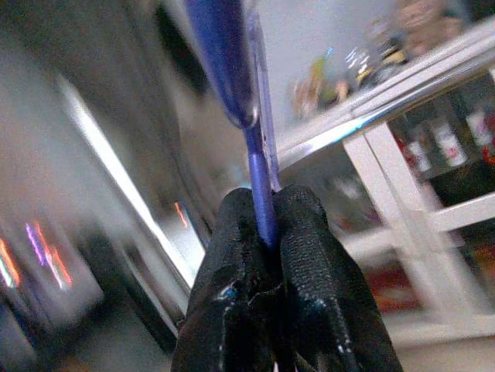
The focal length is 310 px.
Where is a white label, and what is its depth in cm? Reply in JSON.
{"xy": [421, 162], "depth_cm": 84.0}
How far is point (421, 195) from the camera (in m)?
0.857
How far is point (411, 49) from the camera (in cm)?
85.0
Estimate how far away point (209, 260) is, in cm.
6.7
